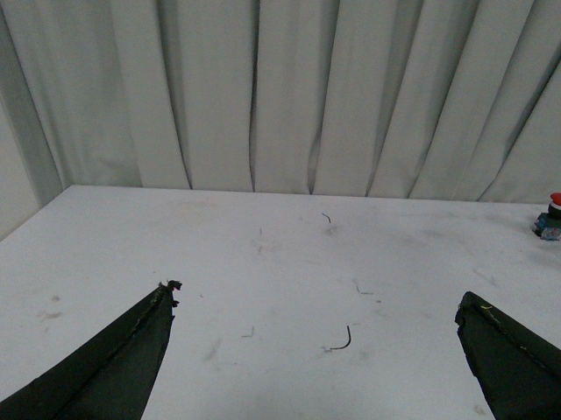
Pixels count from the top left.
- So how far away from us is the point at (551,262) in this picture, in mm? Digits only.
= 546
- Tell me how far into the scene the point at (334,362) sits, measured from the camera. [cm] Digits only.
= 37.4
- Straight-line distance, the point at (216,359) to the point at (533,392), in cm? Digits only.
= 34.3
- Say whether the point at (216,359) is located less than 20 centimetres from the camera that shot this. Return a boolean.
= false
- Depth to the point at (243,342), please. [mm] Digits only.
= 393
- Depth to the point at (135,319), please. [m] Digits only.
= 0.081
